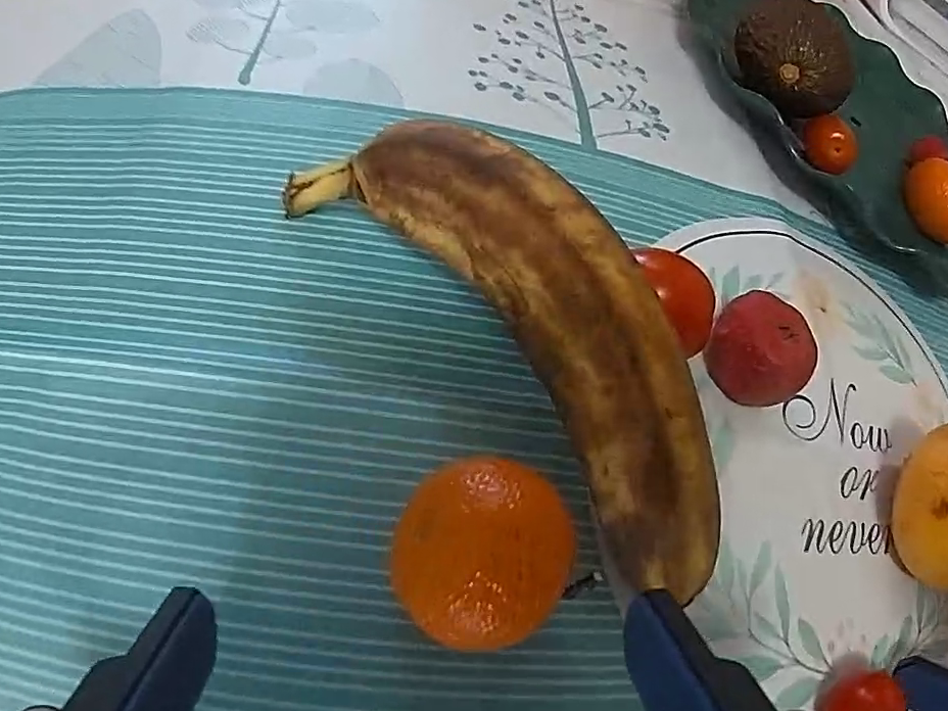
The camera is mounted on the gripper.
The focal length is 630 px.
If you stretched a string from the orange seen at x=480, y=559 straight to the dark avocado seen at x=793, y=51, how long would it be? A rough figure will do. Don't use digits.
ten inches
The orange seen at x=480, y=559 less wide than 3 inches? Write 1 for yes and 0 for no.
1
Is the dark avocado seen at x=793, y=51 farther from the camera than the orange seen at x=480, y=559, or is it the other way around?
the dark avocado
